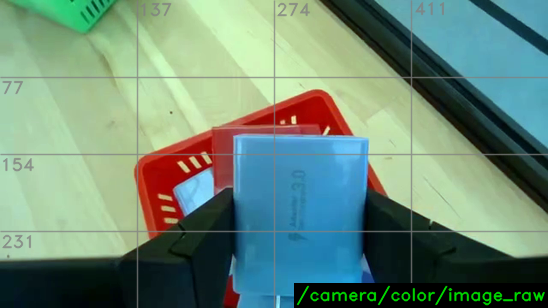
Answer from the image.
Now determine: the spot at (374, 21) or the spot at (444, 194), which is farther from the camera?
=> the spot at (374, 21)
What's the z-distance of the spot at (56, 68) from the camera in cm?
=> 24.1 cm
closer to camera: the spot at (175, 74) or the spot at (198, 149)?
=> the spot at (198, 149)
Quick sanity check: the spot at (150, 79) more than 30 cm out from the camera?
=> no
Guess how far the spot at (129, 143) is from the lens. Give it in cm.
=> 21.5 cm
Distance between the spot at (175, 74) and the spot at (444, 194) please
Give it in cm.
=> 22.7 cm
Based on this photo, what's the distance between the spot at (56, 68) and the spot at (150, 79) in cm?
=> 8.7 cm
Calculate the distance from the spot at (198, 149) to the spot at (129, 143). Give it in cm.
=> 9.2 cm
